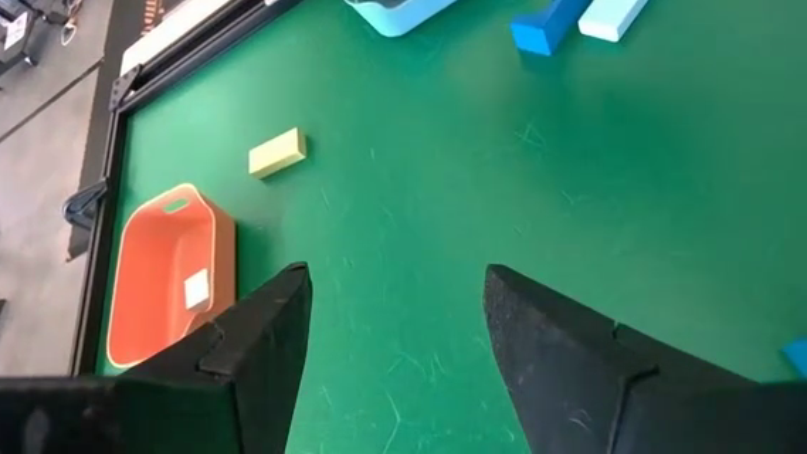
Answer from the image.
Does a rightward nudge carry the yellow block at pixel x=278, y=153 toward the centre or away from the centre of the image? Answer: Toward the centre.
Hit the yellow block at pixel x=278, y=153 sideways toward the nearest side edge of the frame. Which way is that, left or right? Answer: Left.
